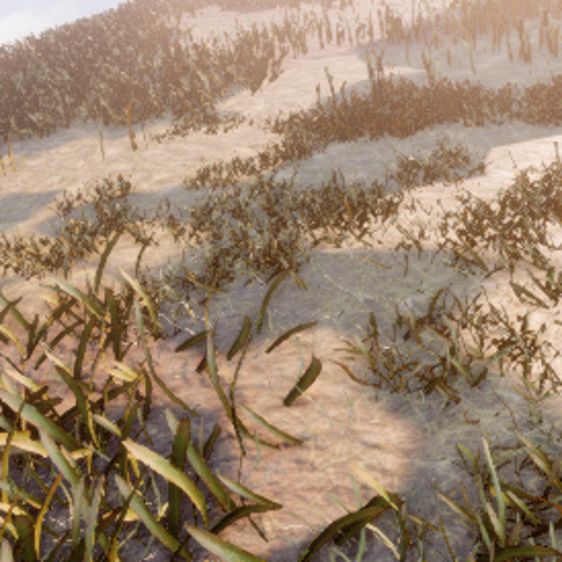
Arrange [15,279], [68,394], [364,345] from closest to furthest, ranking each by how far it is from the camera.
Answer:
1. [364,345]
2. [68,394]
3. [15,279]

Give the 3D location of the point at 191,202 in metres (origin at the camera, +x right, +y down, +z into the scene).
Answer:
(-1.37, -1.23, 9.90)

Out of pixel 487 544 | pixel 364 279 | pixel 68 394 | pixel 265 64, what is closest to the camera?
pixel 487 544

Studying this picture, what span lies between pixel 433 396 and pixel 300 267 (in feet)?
8.53

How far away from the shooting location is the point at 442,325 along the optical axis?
18.4ft

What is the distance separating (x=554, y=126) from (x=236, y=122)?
20.8 feet

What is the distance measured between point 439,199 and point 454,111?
4.40 meters

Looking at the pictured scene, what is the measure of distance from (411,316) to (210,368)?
5.41 feet

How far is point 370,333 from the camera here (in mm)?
5814

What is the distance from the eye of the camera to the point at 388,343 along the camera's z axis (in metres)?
5.63

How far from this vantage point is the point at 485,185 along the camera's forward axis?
8.52 metres

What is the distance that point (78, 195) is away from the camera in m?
10.9

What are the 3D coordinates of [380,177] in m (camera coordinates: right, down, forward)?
(1.36, -1.52, 9.45)

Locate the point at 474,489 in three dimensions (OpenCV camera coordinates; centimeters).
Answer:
(101, 107, 413)

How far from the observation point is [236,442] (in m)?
4.76

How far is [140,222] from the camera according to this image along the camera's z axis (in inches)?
372

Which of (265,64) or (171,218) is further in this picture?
(265,64)

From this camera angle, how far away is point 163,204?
10042 millimetres

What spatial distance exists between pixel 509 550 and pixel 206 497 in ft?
5.70

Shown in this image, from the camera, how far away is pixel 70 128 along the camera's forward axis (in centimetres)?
1640

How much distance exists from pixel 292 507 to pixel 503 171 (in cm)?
610

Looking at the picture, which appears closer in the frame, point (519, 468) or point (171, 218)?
point (519, 468)

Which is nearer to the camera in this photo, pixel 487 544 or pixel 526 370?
pixel 487 544
